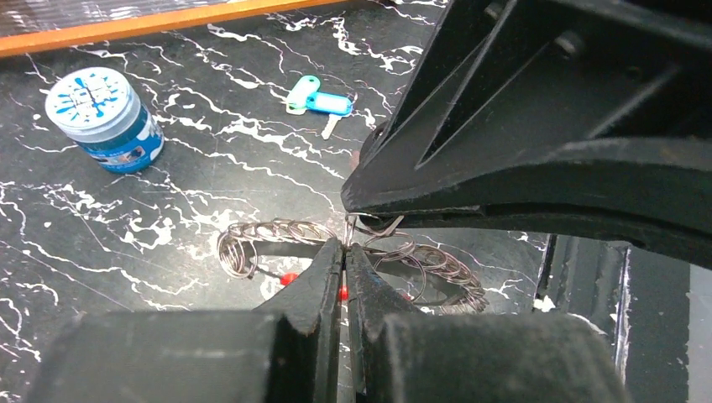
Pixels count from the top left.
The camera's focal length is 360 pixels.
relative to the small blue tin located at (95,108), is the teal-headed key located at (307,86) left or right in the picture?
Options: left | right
right
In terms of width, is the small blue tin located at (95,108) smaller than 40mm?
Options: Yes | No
No
